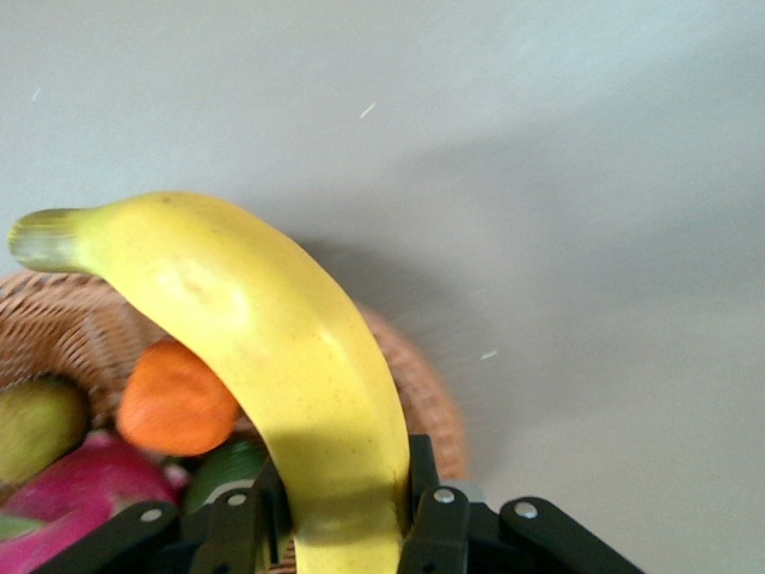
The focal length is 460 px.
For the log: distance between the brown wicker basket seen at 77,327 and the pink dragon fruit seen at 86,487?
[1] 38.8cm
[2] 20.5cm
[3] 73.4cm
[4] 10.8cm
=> 4
